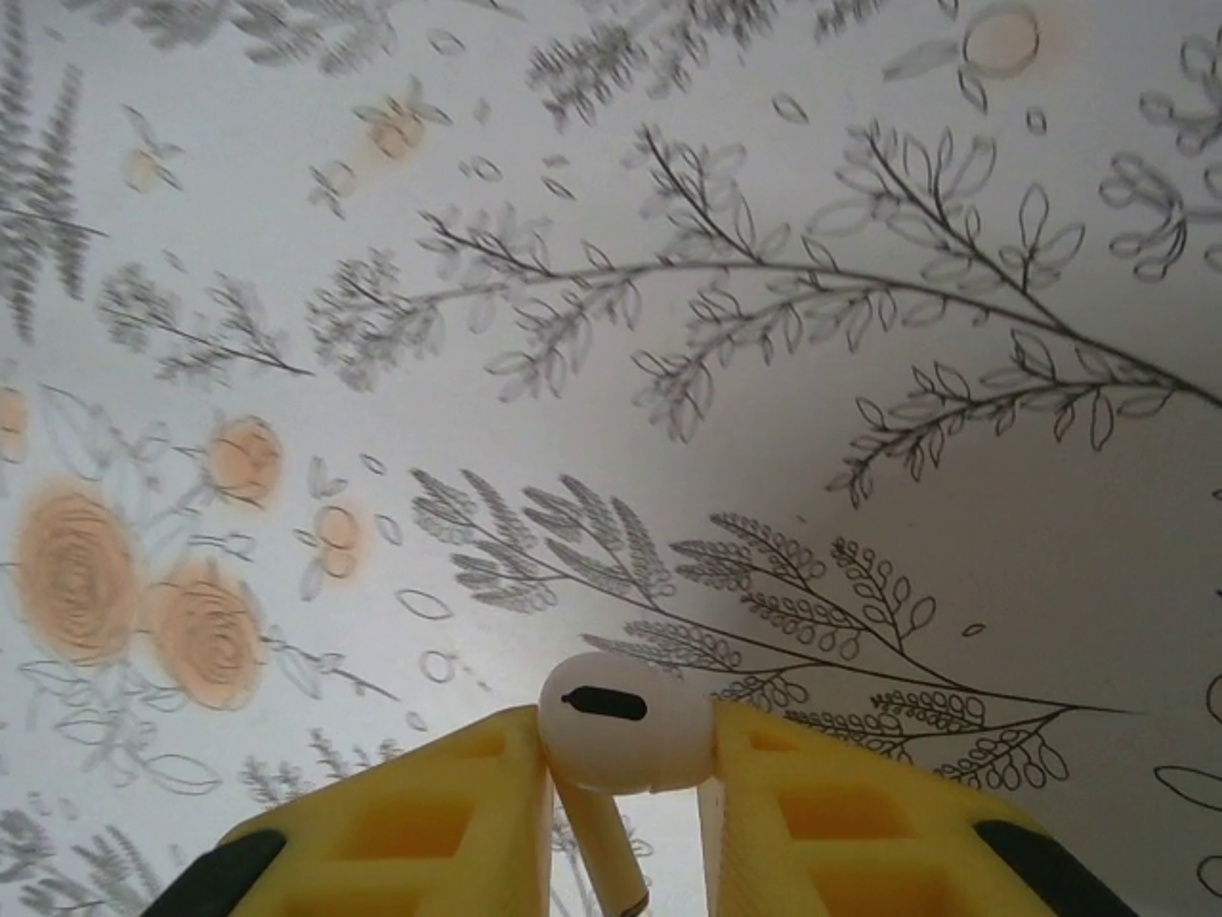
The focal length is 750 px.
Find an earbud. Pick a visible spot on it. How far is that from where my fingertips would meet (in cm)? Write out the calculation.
Where the fingertips would meet: at (626, 742), depth: about 9.3 cm
Earbud: at (625, 730), depth: about 7.8 cm
Forward = object depth - fingertip depth = 7.8 - 9.3 = -1.5 cm
Right of the fingertips: about 0.0 cm
Down from the fingertips: about -0.7 cm
Total distance = sqrt(forward^2 + right^2 + down^2) = sqrt((-1.5)^2 + 0.0^2 + (-0.7)^2) = 1.7 cm
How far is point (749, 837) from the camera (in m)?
0.061
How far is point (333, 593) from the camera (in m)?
0.141
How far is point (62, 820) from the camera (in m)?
0.172
